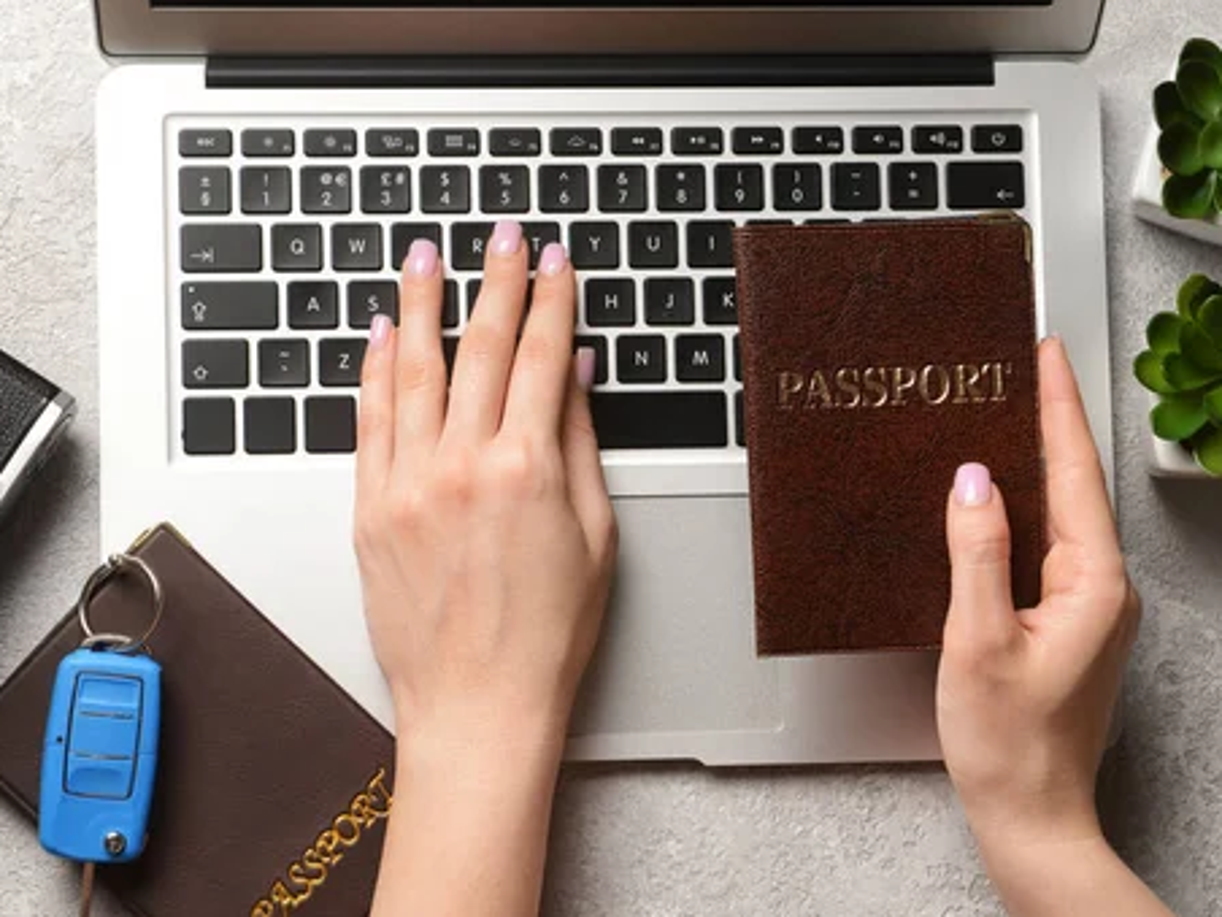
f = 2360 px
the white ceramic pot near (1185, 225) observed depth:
75 centimetres.
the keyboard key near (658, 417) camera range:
73 centimetres.
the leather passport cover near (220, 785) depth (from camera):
73 centimetres.
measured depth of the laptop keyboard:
73 centimetres.
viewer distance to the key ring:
73 centimetres.
